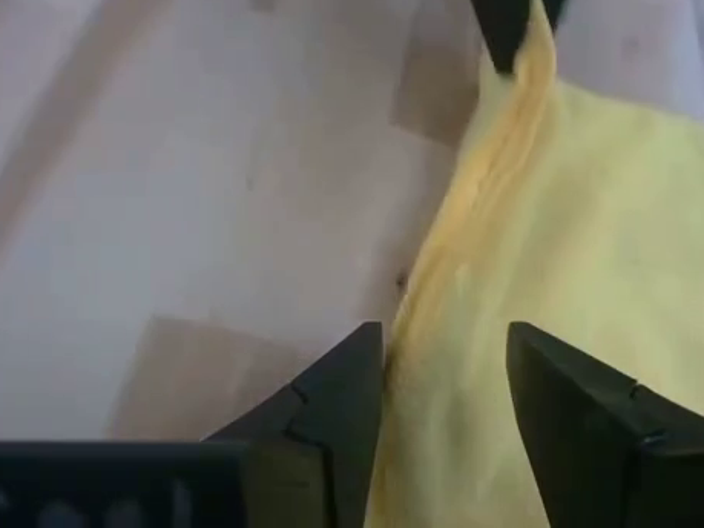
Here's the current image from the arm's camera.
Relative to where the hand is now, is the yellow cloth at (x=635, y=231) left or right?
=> My answer: right.
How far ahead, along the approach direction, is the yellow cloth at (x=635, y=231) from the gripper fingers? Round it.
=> 6 cm.
